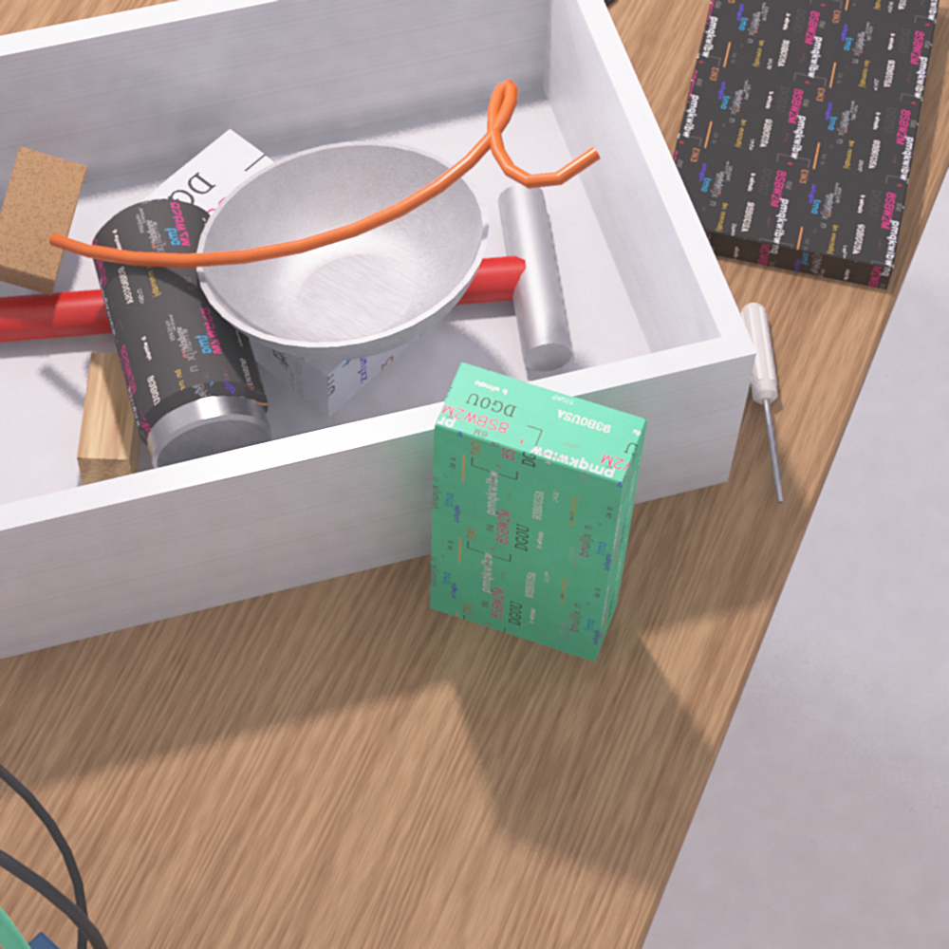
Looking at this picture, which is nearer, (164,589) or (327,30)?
(164,589)

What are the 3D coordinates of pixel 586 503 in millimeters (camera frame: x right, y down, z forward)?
(51, 13, 1059)

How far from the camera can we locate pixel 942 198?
220.8 centimetres

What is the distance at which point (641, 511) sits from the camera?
1.23 m

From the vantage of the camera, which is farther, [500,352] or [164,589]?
[500,352]

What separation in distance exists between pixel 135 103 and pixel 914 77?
45.4 cm

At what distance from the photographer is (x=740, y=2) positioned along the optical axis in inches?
54.90

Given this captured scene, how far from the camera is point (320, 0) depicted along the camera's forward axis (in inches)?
49.72

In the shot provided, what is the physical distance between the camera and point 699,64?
4.487 feet

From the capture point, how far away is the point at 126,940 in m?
1.10

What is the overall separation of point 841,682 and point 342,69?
2.724 ft

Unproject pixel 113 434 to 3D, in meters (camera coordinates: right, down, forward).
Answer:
(-0.187, -0.021, 1.206)

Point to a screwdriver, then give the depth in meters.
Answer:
(764, 379), 1.260 meters

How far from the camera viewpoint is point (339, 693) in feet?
3.84

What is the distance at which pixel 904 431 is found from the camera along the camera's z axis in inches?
81.41

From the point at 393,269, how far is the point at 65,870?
0.35 m

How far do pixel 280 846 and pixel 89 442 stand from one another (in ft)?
0.78

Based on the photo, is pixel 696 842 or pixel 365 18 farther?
pixel 696 842
